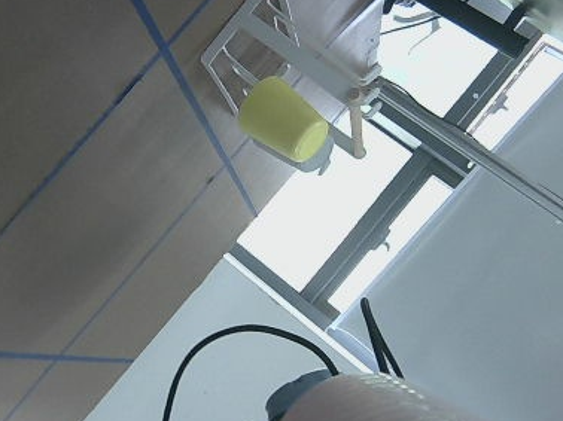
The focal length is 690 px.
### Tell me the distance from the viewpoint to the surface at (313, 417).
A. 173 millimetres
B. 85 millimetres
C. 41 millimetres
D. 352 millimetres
A

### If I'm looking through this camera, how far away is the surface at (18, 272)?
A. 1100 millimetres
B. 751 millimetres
B

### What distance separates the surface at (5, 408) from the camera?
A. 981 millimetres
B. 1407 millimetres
A

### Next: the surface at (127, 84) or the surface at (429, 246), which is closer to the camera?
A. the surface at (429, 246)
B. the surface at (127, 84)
B

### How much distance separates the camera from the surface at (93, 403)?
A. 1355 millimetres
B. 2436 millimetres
A

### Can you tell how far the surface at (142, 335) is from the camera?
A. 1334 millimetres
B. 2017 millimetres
A

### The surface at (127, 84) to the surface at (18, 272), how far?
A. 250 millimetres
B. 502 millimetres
A

